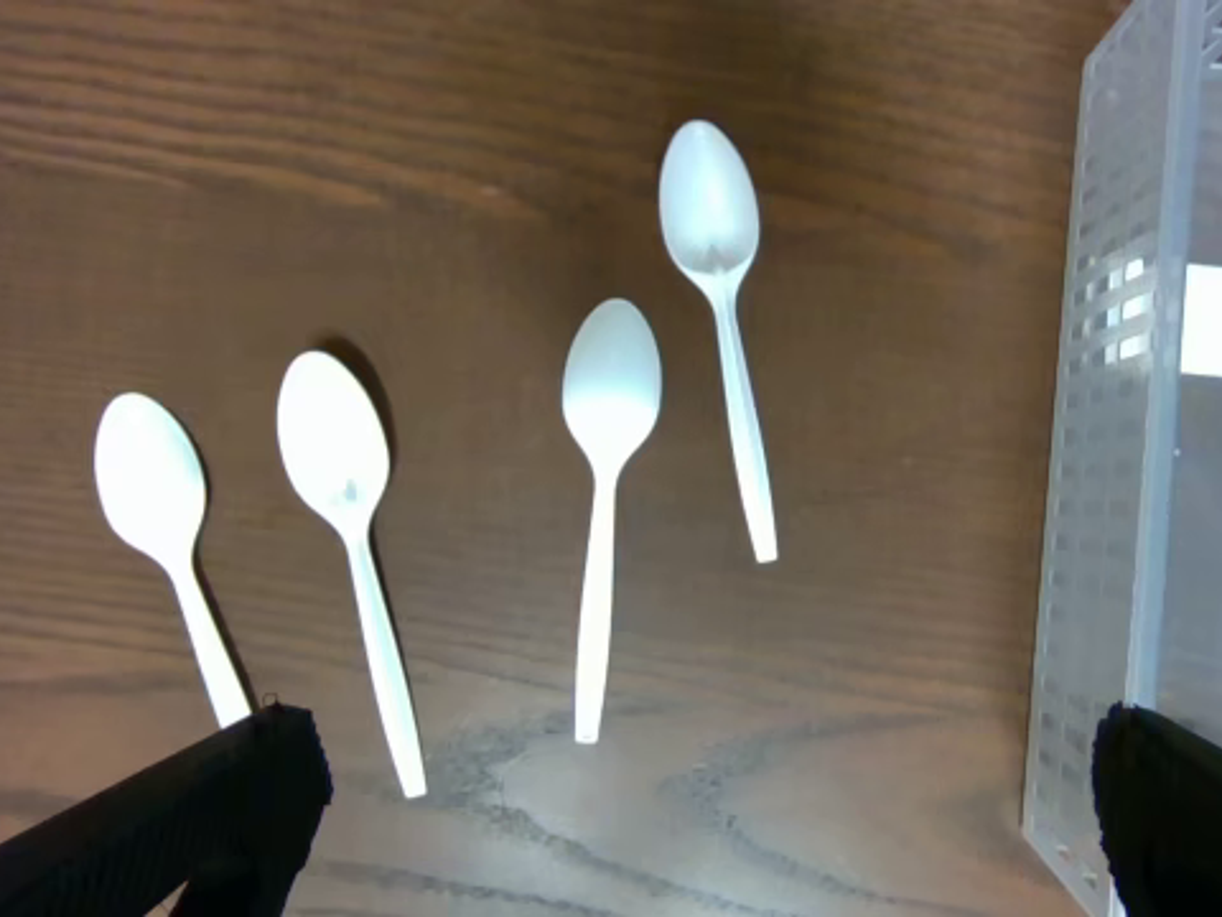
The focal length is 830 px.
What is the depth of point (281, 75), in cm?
31.8
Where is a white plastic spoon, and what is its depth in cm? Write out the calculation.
Pixel: (332, 444)
Edge pixels: (306, 352), (422, 759)
Size in the image = sqrt((422 - 306)**2 + (759 - 352)**2) = 423 px
Actual size ~ 15.8 cm
Depth = focal length * actual size / size in the image = 830 * 15.8 / 423 = 31.0 cm
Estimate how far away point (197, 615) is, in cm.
30.6
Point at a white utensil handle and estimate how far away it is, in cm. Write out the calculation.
Pixel: (383, 650)
Edge pixels: (360, 538), (413, 795)
Size in the image = sqrt((413 - 360)**2 + (795 - 538)**2) = 262 px
Actual size ~ 9.9 cm
Depth = focal length * actual size / size in the image = 830 * 9.9 / 262 = 31.4 cm
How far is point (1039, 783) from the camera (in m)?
0.313
